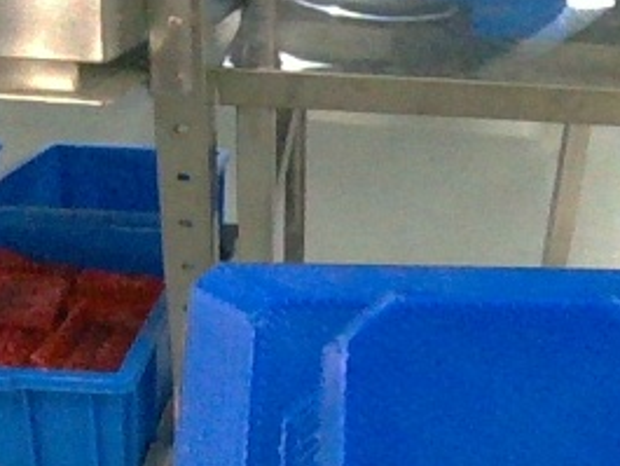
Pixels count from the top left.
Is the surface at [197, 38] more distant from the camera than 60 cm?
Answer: yes
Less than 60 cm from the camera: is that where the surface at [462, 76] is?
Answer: no
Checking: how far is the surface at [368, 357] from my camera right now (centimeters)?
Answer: 6.6
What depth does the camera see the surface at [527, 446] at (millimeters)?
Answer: 65
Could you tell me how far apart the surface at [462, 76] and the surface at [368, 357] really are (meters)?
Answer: 0.930
